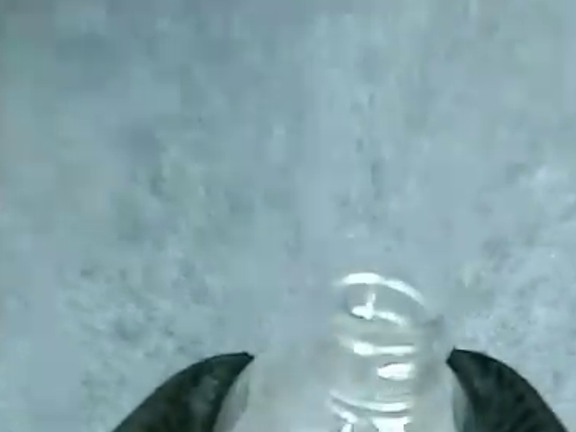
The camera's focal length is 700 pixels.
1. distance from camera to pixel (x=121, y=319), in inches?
Its depth is about 7.9 in.
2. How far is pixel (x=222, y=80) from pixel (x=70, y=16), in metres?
~0.039 m
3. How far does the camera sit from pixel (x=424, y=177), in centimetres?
Looks like 18.5 cm.
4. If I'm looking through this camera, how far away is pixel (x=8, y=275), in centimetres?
About 19.9 cm.
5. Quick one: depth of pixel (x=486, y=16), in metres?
Estimated at 0.174 m.
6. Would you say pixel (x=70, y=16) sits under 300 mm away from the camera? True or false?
True.
